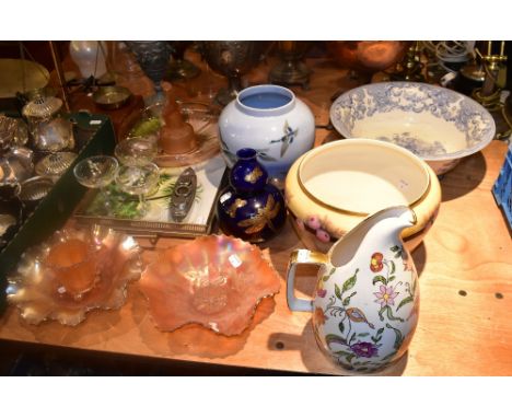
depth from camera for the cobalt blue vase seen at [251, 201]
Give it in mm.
The cobalt blue vase seen at [251, 201] sits about 1207 mm away.
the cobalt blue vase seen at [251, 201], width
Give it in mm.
110 mm, roughly.
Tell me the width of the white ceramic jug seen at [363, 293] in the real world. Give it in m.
I'd estimate 0.179 m.
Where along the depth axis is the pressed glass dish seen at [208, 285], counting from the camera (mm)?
Around 1175 mm.
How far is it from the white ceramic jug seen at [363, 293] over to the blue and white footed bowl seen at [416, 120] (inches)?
Close to 22.7 in.
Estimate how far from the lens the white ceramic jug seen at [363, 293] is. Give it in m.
Around 0.966 m.
